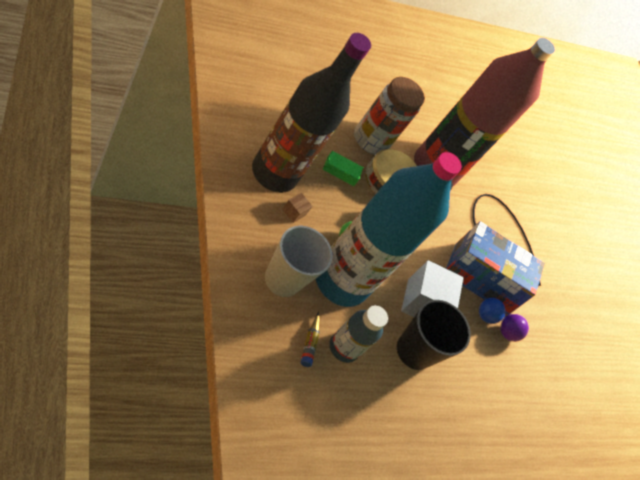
1. For this image, determine the depth of the bottle at (388, 230). In meters, please. Tell me briefly.
Roughly 1.15m from the viewpoint.
2. Straight-line distance, the ball at (514, 327) to the cube at (431, 287)? In meters, please. Tell me briefly.
Just about 0.16m.
3. Is point (442, 356) less than 2m away from where the picture was taken? True or false?
True
4. Could you check if the ball at (514, 327) is closer to the camera than 0.62m? True or false?
False
5. Could you tell me how far apart point (34, 61) and the bottle at (388, 230) really are? In meters, please. Tell me briefly.
roughly 0.64m
6. How far does the camera sit from the cube at (431, 287)? In meters, please. Tell me briefly.
1.31m or so.
7. So how far away from us is point (214, 173) in this picture? In meters, please. Tell me briefly.
1.33m from the camera.
